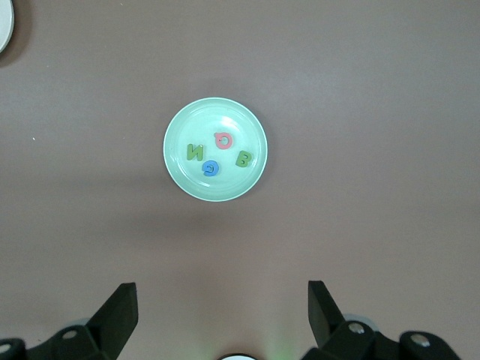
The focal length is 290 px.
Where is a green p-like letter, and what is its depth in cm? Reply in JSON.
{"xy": [197, 151], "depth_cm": 57.2}
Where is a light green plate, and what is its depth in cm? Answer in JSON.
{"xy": [215, 150], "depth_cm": 57.2}
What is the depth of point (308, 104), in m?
0.558
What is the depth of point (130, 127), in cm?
57.0
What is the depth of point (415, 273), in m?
0.620
